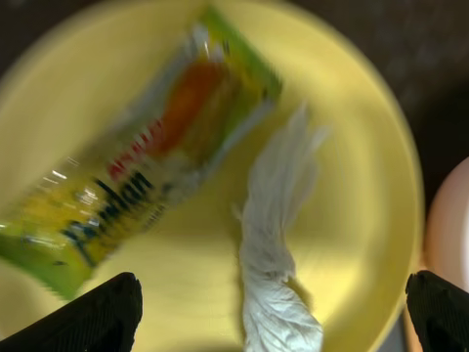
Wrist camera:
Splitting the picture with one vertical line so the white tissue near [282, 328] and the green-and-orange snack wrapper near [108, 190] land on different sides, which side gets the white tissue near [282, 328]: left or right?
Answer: Right
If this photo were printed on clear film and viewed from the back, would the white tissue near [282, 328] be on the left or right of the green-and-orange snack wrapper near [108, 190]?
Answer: Left
